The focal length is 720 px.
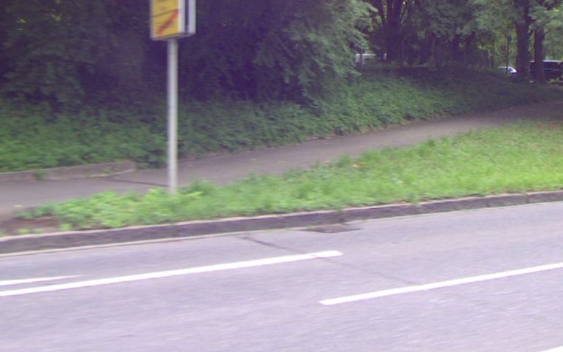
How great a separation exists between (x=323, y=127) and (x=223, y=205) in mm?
9372

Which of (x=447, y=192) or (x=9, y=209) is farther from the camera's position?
(x=447, y=192)

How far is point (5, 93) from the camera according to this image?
14167 millimetres

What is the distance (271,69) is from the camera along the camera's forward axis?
17776 mm

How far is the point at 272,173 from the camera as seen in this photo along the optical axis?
11123mm

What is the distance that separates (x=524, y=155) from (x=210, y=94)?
7.16 meters

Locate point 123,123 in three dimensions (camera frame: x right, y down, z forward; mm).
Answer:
(-3194, -1025, 14384)

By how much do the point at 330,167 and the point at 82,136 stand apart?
4844 millimetres

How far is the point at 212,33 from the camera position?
17311mm

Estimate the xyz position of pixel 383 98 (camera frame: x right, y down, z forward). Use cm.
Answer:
(296, -218, 2098)

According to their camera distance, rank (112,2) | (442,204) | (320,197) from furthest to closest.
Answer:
1. (112,2)
2. (442,204)
3. (320,197)

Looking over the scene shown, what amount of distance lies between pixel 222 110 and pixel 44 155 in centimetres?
489

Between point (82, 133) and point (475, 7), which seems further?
point (475, 7)

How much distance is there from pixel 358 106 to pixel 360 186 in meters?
9.48

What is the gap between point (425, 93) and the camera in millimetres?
22534

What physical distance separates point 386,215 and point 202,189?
92.7 inches

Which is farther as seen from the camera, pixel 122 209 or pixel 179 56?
pixel 179 56

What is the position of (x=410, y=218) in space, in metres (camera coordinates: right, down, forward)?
(1.59, 0.50, 9.04)

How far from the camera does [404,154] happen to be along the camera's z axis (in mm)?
13546

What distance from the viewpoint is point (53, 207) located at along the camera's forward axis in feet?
27.2

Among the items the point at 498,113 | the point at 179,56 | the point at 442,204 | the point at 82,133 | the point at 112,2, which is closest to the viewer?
the point at 442,204

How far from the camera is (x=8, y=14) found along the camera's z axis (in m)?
14.1

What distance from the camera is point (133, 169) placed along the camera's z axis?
12.9 m
